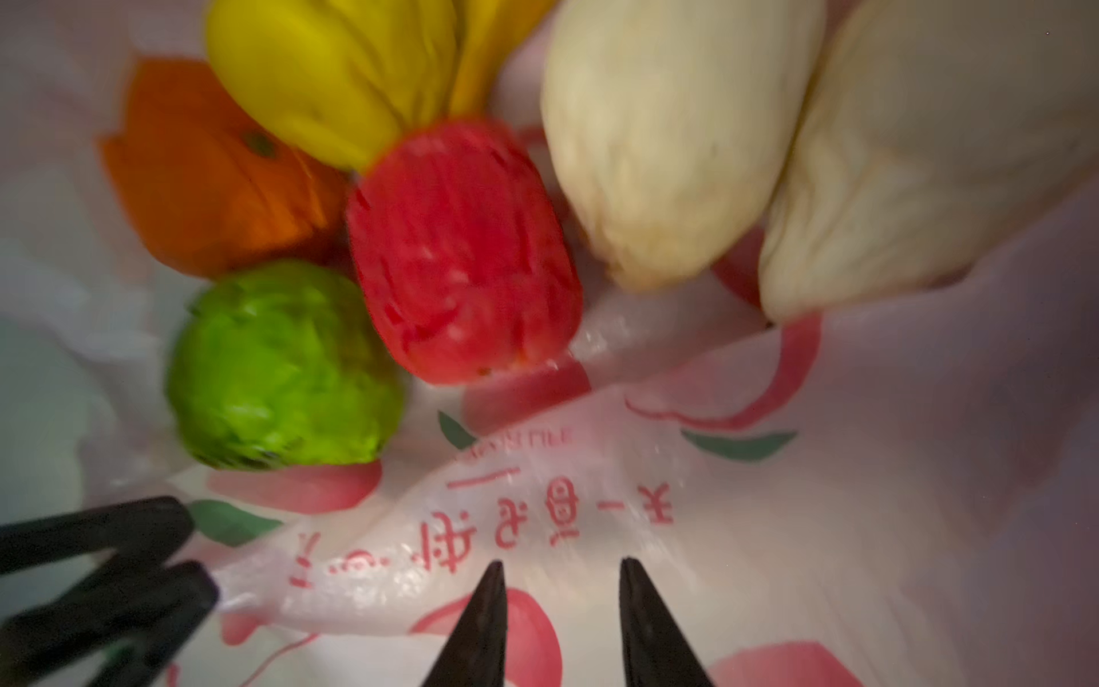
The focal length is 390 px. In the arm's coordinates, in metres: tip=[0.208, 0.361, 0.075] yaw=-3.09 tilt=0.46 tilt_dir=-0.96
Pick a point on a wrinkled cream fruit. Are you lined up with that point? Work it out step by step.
Wrinkled cream fruit: pixel (673, 87)
Spot straight below the gripper: (590, 486)
Offset right in the picture: about 0.025 m
Offset up in the picture: about 0.104 m
Picture right, in the arm's axes = (cos(yaw), sin(yaw)) = (cos(-3.09), sin(-3.09)) = (-0.999, -0.052)
Picture up, in the arm's axes = (-sin(yaw), cos(yaw)) = (0.052, -0.999)
Move = offset right * picture right + offset up * picture up = 0.025 * (-0.999, -0.052) + 0.104 * (0.052, -0.999) = (-0.020, -0.105) m
New position = tip + move = (0.208, 0.361) + (-0.020, -0.105) = (0.188, 0.256) m
Distance to move = sqrt((-0.020)^2 + (-0.105)^2) = 0.107 m
Lined up (within 0.02 m)? 0.107 >= 0.02, so no
